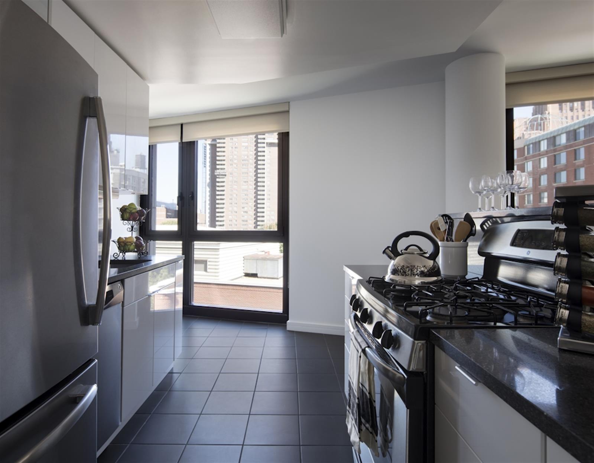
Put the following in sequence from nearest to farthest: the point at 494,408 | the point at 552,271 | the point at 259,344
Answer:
1. the point at 494,408
2. the point at 552,271
3. the point at 259,344

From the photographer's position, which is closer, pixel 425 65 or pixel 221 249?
pixel 425 65

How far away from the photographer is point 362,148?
11.7 feet

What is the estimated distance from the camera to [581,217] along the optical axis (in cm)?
69

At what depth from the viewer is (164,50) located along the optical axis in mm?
2262

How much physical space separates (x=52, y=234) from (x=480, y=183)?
2038 millimetres

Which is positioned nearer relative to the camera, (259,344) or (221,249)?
(259,344)

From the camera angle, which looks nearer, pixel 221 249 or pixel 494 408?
pixel 494 408

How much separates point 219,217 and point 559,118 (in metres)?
3.77

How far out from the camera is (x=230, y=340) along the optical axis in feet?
11.3

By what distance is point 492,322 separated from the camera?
0.87m

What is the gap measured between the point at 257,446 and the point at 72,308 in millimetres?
1288

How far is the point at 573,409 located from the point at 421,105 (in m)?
3.42

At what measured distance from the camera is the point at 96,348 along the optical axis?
1.16 metres

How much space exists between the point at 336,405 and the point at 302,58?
7.78 ft

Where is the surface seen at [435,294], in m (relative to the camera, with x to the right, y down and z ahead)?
(0.49, 0.22, 1.19)

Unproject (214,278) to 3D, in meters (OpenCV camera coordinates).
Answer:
(-1.10, 0.63, 4.41)

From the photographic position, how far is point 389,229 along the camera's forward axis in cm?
350

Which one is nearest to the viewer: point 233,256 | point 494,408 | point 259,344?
point 494,408

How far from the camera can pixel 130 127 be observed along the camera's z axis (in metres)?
2.54

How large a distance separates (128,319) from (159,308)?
18.2 inches

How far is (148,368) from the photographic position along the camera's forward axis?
6.96ft

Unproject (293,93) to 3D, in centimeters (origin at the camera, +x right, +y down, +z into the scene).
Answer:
(-4, -148, 354)
